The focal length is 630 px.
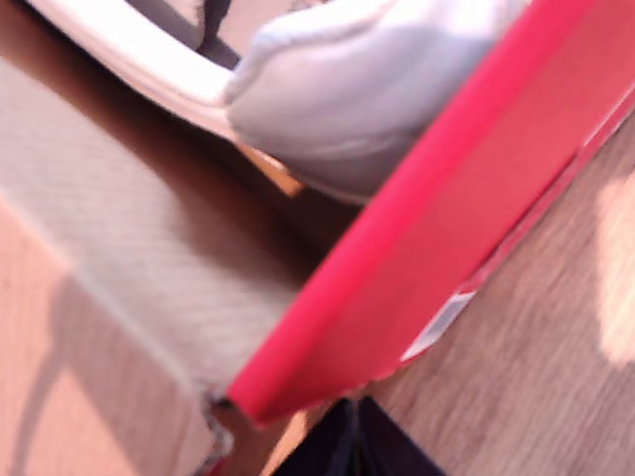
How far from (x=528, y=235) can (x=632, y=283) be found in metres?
0.03

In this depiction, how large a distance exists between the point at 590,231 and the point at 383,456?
0.10m

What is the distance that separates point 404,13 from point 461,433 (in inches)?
4.87

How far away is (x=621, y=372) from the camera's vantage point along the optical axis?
163 millimetres

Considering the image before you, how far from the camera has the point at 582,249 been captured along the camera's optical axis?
16.9cm

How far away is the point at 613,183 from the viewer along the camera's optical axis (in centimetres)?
16.7

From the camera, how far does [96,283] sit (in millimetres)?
94

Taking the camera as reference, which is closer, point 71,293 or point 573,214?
point 71,293

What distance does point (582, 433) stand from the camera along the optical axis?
165 mm

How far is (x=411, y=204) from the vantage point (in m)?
0.08

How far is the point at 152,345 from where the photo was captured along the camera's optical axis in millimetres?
90

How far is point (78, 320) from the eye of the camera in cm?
9.6

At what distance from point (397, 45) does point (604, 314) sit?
10.6 cm

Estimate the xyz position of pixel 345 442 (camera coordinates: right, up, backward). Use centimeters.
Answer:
(0.5, -3.5, -10.8)

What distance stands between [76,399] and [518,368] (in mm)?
119

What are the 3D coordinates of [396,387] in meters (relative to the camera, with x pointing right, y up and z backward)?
(0.023, -0.045, -0.185)

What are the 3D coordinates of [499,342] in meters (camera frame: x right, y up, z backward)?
(0.051, -0.029, -0.175)

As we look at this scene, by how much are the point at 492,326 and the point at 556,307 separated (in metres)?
0.02

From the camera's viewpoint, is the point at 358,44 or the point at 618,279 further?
the point at 618,279

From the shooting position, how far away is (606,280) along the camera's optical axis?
0.17 m
